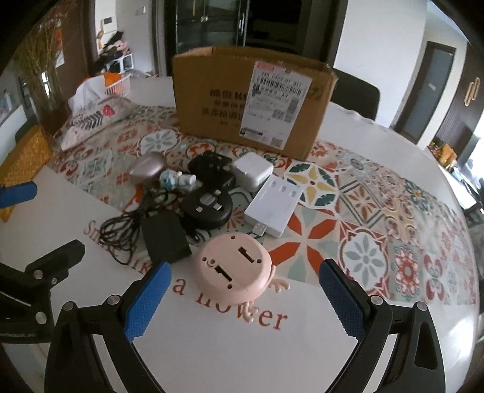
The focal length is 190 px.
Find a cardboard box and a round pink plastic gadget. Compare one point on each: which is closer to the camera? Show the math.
Cardboard box: at (212, 78), depth ≈ 21.6 cm
Round pink plastic gadget: at (234, 269), depth ≈ 15.2 cm
Comparison: 15.2 < 21.6
Answer: round pink plastic gadget
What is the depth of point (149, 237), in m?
0.168
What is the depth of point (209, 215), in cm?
19.5
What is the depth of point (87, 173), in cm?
25.4
